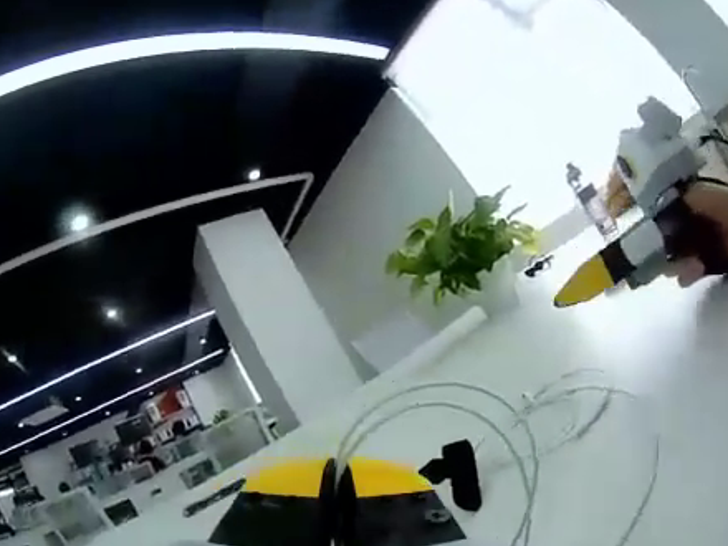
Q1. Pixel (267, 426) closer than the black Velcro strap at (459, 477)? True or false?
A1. False.

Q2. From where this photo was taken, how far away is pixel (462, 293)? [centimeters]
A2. 96.9 centimeters.

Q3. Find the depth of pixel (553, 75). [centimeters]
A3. 178.5 centimeters.

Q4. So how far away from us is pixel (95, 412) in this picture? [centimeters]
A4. 375.9 centimeters.

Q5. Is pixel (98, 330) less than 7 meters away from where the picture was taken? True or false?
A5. True.

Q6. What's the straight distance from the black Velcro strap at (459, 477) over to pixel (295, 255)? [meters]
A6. 4.123 meters.

